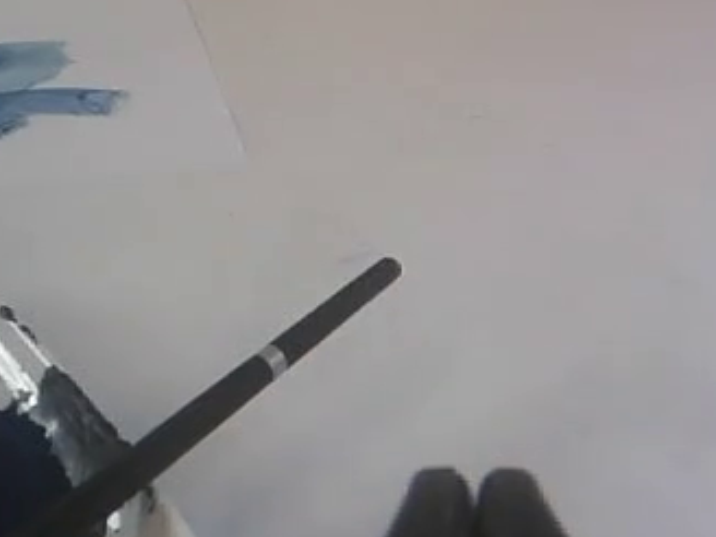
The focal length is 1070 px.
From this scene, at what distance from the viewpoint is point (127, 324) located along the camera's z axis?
0.38 metres

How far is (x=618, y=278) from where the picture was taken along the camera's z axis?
415 millimetres

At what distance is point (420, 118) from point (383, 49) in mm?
71

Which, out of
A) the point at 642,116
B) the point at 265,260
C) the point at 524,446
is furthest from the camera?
the point at 642,116

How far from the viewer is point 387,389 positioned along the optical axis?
0.36 m

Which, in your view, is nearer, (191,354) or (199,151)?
(191,354)

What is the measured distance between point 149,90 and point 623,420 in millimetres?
274

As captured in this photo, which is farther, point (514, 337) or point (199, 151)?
point (199, 151)

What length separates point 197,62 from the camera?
0.53m

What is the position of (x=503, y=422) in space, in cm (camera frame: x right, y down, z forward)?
(4.8, 5.1, 35.2)

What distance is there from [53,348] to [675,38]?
38.7 centimetres

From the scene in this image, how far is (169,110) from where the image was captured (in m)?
0.49

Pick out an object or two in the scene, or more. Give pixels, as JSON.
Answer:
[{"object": "brush", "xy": [197, 422]}]

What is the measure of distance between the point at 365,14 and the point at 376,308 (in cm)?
24.9

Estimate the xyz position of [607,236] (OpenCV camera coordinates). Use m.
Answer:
(0.103, -0.013, 0.436)

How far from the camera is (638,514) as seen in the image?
1.058ft

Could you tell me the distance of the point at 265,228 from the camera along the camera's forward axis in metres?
0.43

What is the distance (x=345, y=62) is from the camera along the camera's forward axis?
1.784ft
